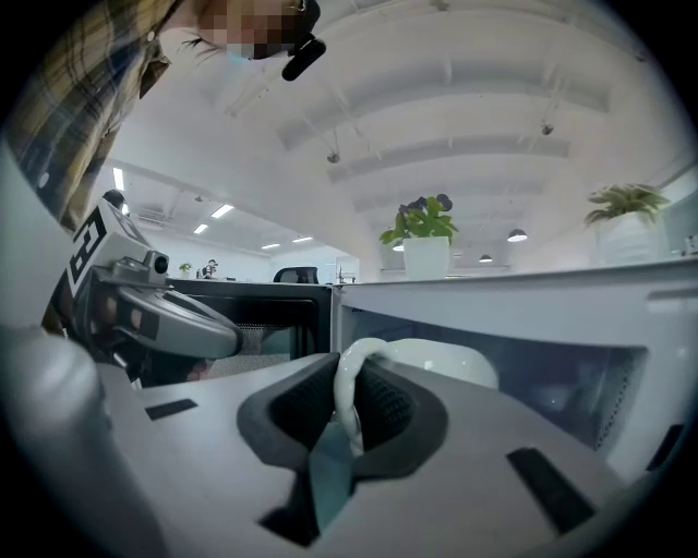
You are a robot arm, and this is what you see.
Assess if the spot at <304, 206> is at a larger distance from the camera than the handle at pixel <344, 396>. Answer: Yep
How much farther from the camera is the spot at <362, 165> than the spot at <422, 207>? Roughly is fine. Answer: 2.92 m
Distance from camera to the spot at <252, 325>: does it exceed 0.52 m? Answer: Nope
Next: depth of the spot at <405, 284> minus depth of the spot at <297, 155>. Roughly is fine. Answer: -2.68 m
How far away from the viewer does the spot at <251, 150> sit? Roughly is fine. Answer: 2.10 m
